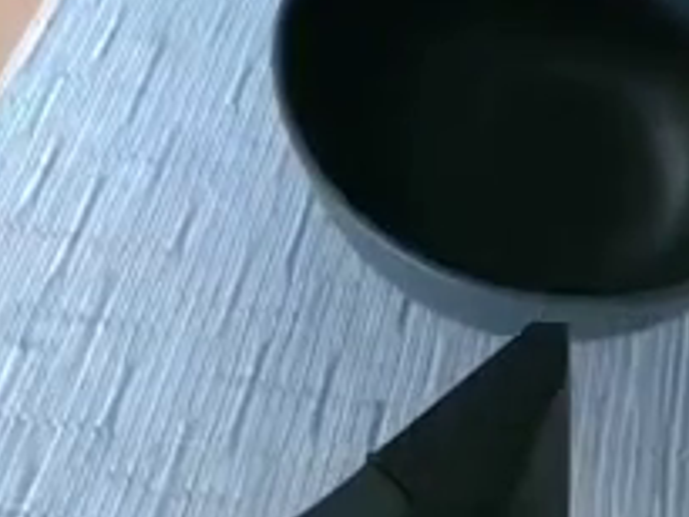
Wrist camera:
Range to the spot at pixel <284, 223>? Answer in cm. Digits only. 35.3
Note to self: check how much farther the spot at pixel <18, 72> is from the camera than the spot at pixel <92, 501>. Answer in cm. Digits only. 6.9
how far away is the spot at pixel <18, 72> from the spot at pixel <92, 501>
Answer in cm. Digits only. 14.8
